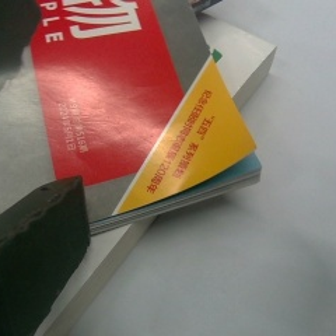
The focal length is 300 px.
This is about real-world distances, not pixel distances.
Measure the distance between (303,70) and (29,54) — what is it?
5.03 inches

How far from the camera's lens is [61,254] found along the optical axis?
7.6 centimetres

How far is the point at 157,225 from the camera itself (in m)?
0.122

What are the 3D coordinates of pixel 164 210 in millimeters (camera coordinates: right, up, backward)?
(-1, -15, -105)

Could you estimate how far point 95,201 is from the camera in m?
0.101

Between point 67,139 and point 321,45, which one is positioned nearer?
point 67,139

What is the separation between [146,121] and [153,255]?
0.165ft

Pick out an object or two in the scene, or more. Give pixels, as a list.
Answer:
- red band (103, 90)

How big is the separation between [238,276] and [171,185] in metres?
0.043

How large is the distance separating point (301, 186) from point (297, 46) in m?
0.087

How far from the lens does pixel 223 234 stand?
0.118 m

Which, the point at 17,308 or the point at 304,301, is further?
the point at 304,301

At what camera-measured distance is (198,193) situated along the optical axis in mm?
103

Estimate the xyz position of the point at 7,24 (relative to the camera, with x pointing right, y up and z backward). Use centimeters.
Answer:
(-6.3, 5.8, -13.1)

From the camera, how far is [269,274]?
109mm

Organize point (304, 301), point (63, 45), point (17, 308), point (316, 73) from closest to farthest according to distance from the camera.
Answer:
point (17, 308), point (304, 301), point (63, 45), point (316, 73)

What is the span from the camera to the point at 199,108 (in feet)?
0.367

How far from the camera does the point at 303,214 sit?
0.388ft
